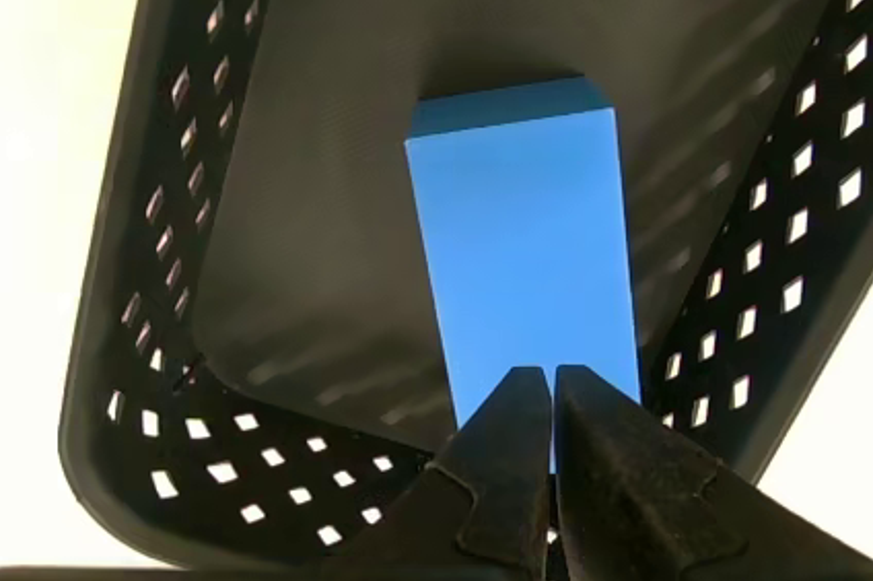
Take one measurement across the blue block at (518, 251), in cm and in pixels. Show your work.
Real span ≈ 3.8 cm
Edge pixels: (430, 265), (625, 235)
Span in pixels = √((625 − 430)² + (265 − 235)²) = 197 px
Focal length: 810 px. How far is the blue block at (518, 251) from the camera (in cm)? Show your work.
Distance from the camera = focal length × real span ÷ span in pixels = 810 × 3.8 ÷ 197 = 15.6 cm
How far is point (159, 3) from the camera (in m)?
0.13
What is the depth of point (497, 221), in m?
0.16
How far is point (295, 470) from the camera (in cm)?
20.6
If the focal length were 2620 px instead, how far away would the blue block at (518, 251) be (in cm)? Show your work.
Distance from the camera = focal length × real span ÷ span in pixels = 2620 × 3.8 ÷ 197 = 50.5 cm
